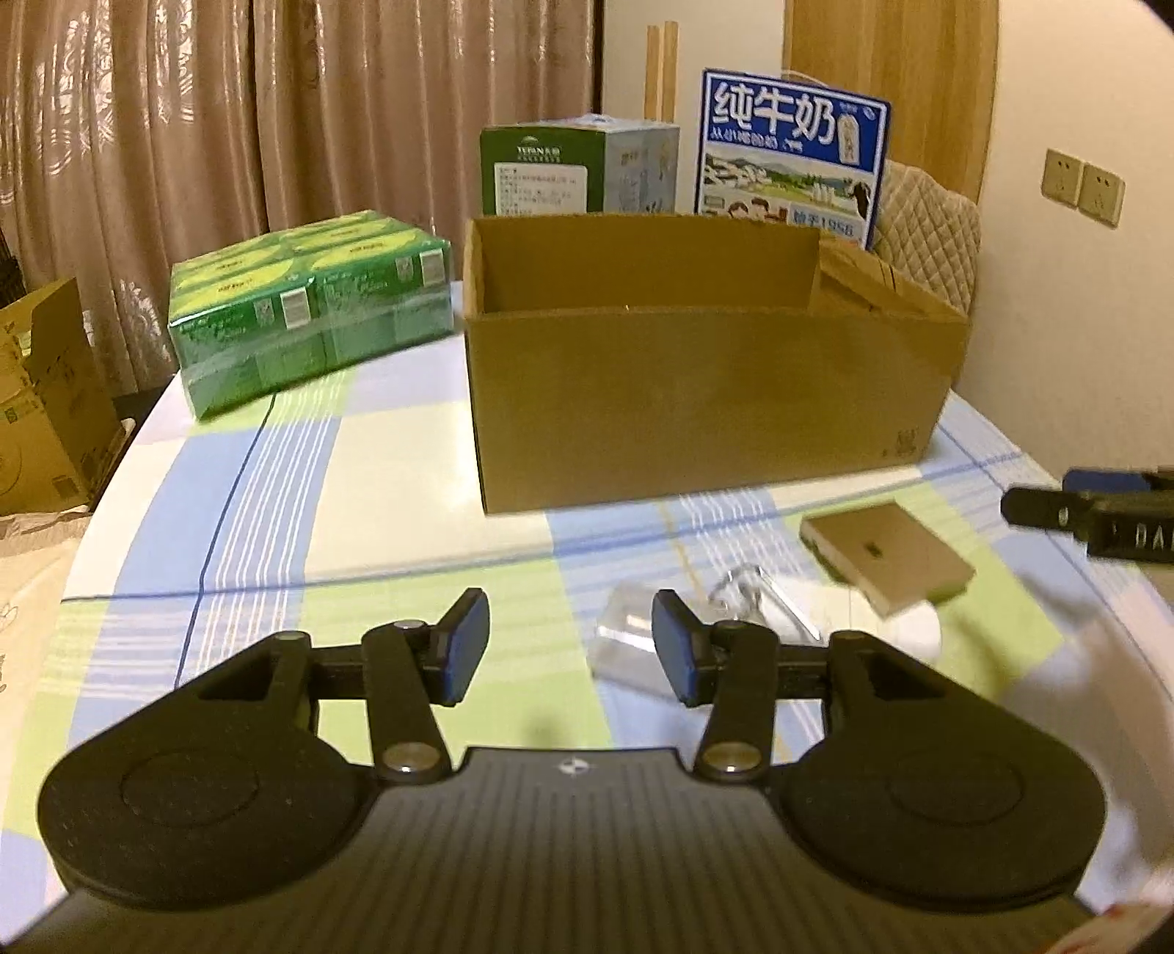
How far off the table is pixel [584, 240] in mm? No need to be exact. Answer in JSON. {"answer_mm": 106}
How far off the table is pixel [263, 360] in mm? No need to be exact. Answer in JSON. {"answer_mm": 39}
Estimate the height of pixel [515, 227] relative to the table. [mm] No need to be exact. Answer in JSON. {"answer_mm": 120}
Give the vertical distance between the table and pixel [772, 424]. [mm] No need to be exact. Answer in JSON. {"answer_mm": 53}
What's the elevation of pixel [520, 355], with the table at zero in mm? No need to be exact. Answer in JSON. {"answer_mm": 106}
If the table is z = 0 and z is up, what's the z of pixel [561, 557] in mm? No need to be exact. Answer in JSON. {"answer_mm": 0}
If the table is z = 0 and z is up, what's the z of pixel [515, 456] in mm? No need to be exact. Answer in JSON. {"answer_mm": 44}
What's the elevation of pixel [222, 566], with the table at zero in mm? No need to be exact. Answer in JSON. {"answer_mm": 0}
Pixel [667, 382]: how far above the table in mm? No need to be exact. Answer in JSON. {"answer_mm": 85}
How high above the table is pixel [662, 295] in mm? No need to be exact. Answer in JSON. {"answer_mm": 53}
